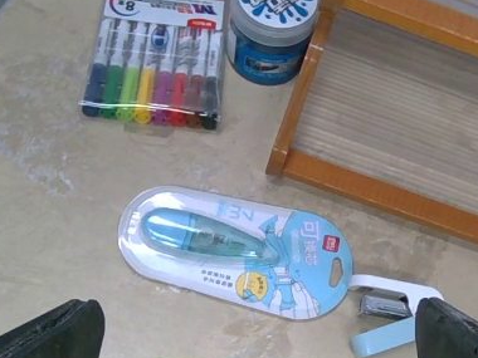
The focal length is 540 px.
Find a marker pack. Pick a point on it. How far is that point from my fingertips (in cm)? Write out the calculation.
Where the fingertips would meet: pixel (256, 311), depth ≈ 14.8 cm
Marker pack: pixel (152, 86), depth ≈ 40.7 cm
Ahead = object depth - fingertip depth = 40.7 - 14.8 = 25.9 cm
Right of the fingertips ≈ -9.2 cm
Down from the fingertips ≈ -12.6 cm
Straight-line distance = sqrt(ahead^2 + right^2 + down^2) = sqrt(25.9^2 + (-9.2)^2 + (-12.6)^2) = 30.2 cm
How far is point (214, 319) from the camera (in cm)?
37.1
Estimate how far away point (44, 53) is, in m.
0.42
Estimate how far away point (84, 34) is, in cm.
42.7
